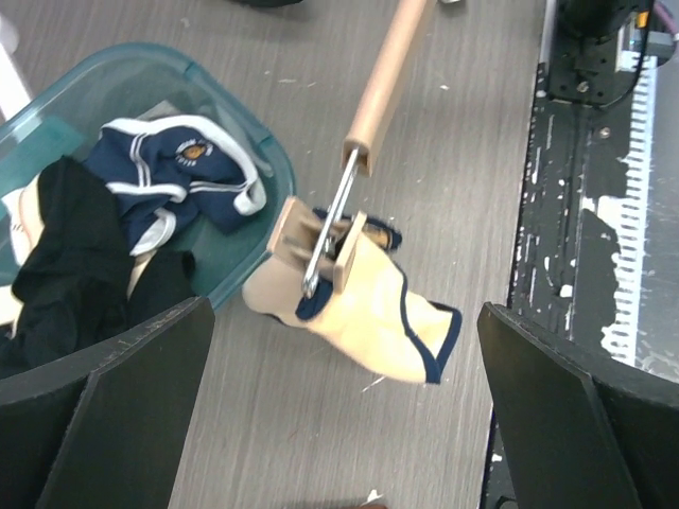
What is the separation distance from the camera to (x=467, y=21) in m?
0.511

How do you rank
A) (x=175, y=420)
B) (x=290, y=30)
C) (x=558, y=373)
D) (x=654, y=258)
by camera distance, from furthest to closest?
(x=290, y=30) > (x=654, y=258) > (x=175, y=420) > (x=558, y=373)

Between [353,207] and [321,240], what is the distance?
32.3 cm

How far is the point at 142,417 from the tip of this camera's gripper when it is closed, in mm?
68

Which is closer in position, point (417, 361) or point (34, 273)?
point (417, 361)

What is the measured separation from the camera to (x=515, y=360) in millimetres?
115

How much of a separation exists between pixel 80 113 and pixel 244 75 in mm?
169

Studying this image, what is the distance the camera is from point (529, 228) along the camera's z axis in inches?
18.38

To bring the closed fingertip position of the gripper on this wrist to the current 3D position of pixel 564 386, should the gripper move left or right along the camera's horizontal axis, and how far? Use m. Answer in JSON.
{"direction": "right", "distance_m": 0.043}

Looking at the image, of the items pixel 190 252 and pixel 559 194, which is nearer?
pixel 190 252

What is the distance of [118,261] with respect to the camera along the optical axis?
0.392 m

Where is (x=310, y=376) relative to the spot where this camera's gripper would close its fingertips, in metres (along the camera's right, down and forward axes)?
(-0.029, 0.100, 0.297)

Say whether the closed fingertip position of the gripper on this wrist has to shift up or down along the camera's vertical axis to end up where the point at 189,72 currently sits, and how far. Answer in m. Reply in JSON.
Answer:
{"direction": "up", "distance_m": 0.183}

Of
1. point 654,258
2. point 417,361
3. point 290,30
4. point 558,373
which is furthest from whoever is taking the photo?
point 290,30

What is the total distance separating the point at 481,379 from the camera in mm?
443

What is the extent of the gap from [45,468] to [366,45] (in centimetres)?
51.8

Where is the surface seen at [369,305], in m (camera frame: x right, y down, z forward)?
(0.014, 0.023, 0.205)

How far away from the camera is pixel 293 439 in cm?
43.6

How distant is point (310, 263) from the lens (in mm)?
156

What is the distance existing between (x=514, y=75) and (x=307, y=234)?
0.440m

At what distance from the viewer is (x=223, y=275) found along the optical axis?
0.460m

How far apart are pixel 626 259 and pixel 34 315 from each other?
54.1cm

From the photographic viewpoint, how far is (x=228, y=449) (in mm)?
436

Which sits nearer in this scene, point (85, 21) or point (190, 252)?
point (190, 252)

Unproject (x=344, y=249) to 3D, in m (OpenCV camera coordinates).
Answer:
(0.002, -0.002, 0.161)

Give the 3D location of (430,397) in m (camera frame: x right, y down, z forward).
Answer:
(0.088, 0.138, 0.441)

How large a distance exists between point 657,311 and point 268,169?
404mm
